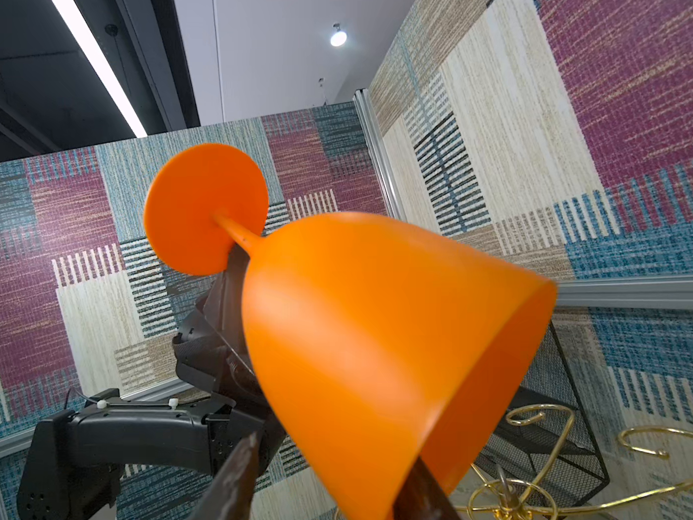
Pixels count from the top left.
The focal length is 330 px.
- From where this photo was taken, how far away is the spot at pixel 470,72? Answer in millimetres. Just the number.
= 602
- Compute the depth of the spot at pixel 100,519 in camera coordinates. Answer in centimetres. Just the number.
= 37.1
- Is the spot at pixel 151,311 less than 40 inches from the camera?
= yep
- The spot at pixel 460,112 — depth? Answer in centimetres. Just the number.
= 64.9
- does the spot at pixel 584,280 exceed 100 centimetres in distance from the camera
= nope
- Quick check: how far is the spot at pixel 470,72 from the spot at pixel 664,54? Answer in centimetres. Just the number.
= 27.2
